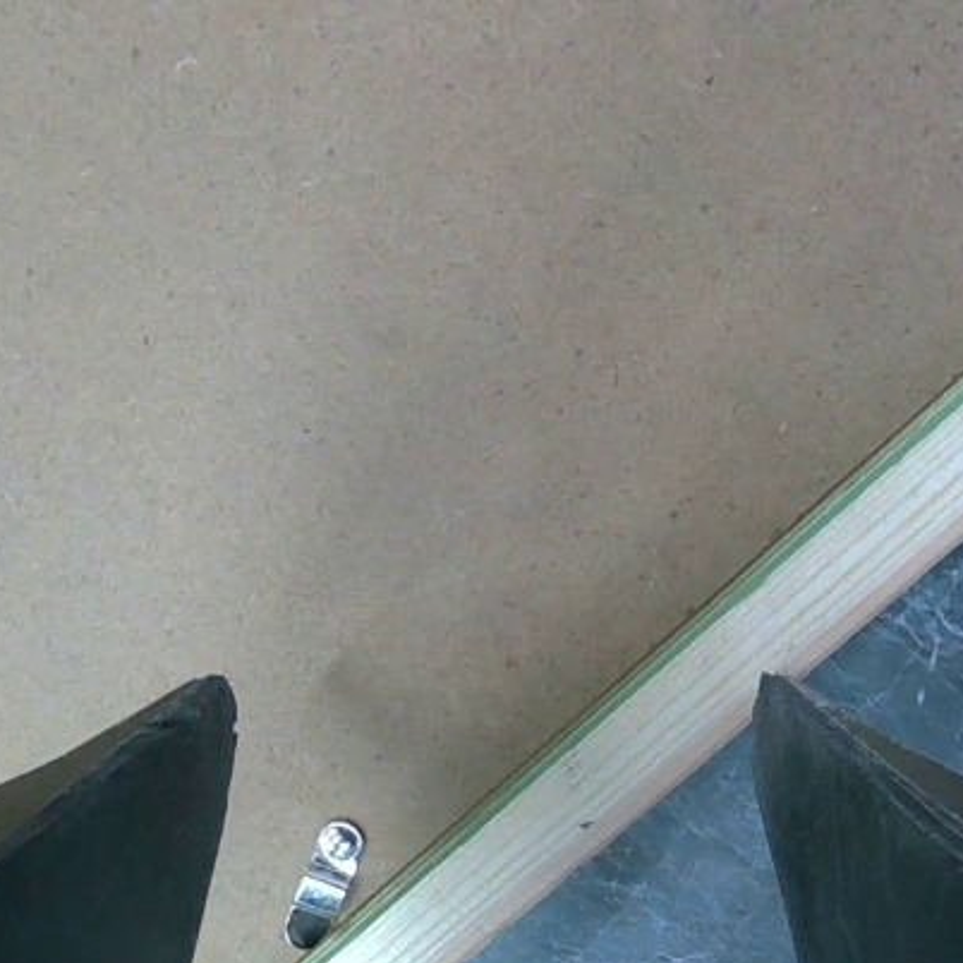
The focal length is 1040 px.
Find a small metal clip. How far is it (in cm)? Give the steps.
Position in the image: (324, 877)
Edges: (301, 950), (350, 822)
Size in pixels = √((350 − 301)² + (950 − 822)²) = 137 px
True size ≈ 2.4 cm
Depth = focal length × true size ÷ size in pixels = 1040 × 2.4 ÷ 137 = 18.2 cm
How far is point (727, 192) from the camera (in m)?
0.16
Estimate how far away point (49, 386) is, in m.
0.18
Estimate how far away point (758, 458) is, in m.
0.16
